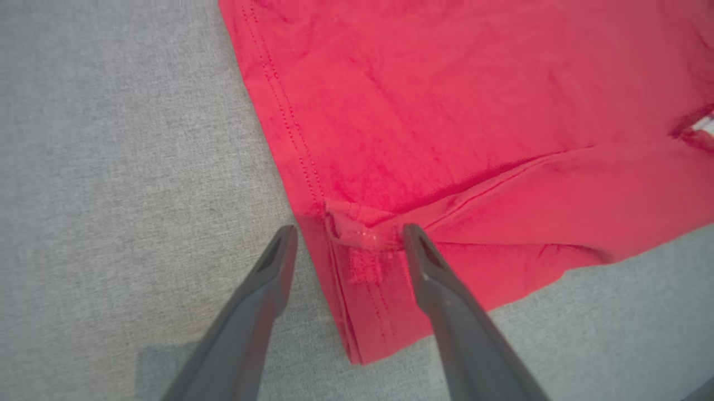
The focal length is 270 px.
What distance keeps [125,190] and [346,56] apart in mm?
134

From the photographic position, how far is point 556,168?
0.522 ft

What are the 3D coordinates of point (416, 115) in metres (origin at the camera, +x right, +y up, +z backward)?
(0.034, 0.046, -0.158)

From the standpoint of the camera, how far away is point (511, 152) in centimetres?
16.2

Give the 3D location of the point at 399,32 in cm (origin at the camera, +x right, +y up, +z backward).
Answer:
(2.6, 9.9, -16.5)

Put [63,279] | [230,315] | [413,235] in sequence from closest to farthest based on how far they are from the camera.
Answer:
[230,315] → [413,235] → [63,279]

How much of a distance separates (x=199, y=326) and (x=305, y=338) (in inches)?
1.98

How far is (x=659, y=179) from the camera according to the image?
174mm

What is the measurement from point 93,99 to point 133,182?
0.167 feet

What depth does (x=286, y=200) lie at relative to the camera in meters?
0.14

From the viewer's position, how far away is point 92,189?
129 mm

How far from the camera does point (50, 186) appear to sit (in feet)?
0.41

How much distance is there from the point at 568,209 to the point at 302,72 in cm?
17.1

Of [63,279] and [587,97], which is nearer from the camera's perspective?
[63,279]

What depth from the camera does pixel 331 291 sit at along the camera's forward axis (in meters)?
0.14

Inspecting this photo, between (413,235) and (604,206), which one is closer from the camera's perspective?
(413,235)

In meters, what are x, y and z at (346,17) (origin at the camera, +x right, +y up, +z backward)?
(-0.006, 0.105, -0.160)

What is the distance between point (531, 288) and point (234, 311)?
0.507 ft

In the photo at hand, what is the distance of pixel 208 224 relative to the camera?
0.13 metres

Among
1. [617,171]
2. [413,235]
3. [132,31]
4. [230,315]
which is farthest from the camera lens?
[617,171]

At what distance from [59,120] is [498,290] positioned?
0.24 meters

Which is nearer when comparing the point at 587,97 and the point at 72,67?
the point at 72,67

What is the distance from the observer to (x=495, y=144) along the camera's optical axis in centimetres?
16.2
